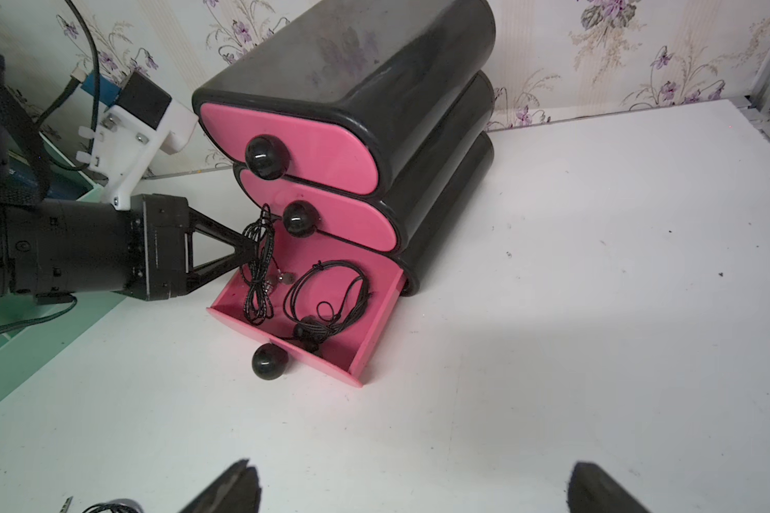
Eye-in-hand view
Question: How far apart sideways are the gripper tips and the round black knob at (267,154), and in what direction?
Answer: 102 mm to the left

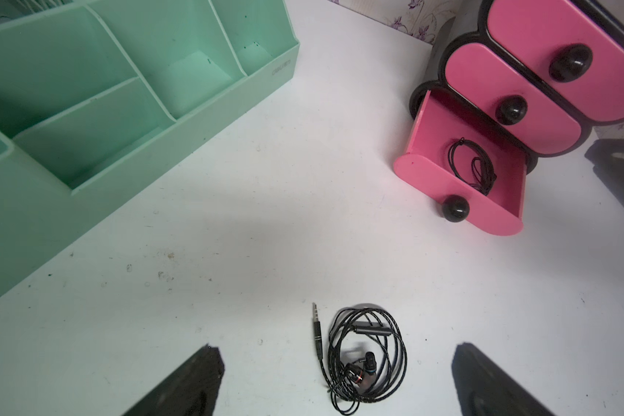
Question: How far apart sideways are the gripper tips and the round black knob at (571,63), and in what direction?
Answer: 209 mm to the right

